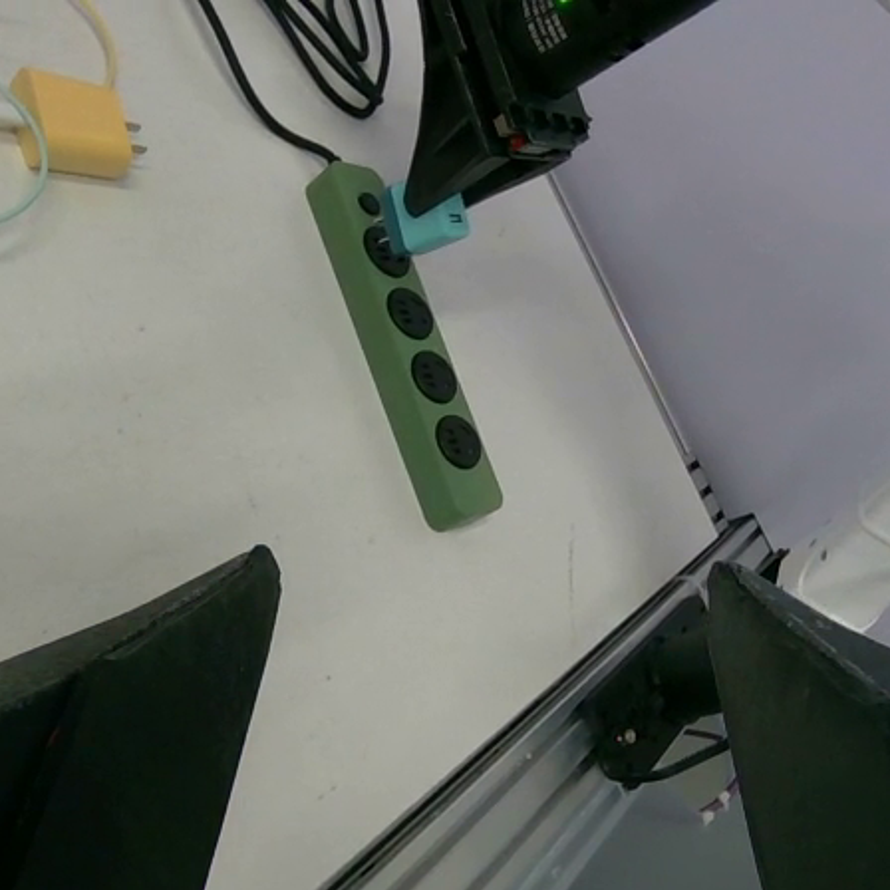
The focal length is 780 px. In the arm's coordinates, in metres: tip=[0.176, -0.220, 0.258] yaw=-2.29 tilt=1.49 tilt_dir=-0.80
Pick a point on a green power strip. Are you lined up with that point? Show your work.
Green power strip: at (420, 392)
Where the gripper would land if it went straight down: (43, 766)
Offset right in the image ~ 0.130 m
Offset up in the image ~ 0.244 m
Image right, in the arm's axes = (cos(yaw), sin(yaw)) = (cos(-2.29), sin(-2.29)) = (-0.659, -0.752)
Image up, in the arm's axes = (-sin(yaw), cos(yaw)) = (0.752, -0.659)
Move = offset right * image right + offset up * image up = 0.130 * (-0.659, -0.752) + 0.244 * (0.752, -0.659) = (0.098, -0.259) m
Goal = tip + move = (0.176, -0.220) + (0.098, -0.259) = (0.274, -0.479) m
Length of the move = sqrt(0.098**2 + (-0.259)**2) = 0.277 m
Lined up (within 0.02 m)? 0.277 >= 0.02, so no
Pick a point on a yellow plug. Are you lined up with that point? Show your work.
Yellow plug: at (80, 118)
Where the gripper would land if it went straight down: (43, 766)
Offset right in the image ~ -0.089 m, ignoring height (the point only appears right of the landing spot because of the viewpoint)
Offset up in the image ~ 0.289 m
Image right, in the arm's axes = (cos(yaw), sin(yaw)) = (cos(-2.29), sin(-2.29)) = (-0.659, -0.752)
Image up, in the arm's axes = (-sin(yaw), cos(yaw)) = (0.752, -0.659)
Move = offset right * image right + offset up * image up = -0.089 * (-0.659, -0.752) + 0.289 * (0.752, -0.659) = (0.276, -0.124) m
Goal = tip + move = (0.176, -0.220) + (0.276, -0.124) = (0.452, -0.344) m
Length of the move = sqrt(0.276**2 + (-0.124)**2) = 0.303 m
Lined up (within 0.02 m)? 0.303 >= 0.02, so no
